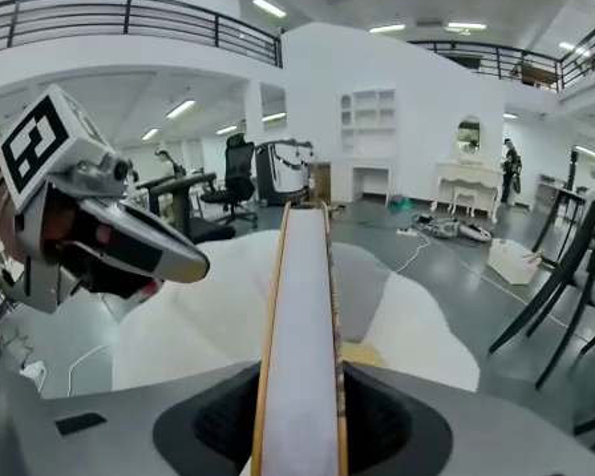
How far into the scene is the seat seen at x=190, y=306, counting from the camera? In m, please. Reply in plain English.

About 0.41 m.

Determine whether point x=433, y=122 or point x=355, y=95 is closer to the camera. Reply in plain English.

It looks like point x=433, y=122 is nearer.

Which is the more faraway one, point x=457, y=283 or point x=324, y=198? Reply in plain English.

Farther: point x=324, y=198

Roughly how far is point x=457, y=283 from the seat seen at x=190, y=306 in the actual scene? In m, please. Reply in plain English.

They're about 1.48 m apart.

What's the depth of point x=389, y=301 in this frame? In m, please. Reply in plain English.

About 0.54 m from the camera.

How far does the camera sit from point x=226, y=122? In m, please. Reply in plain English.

The camera is 6.36 m from point x=226, y=122.

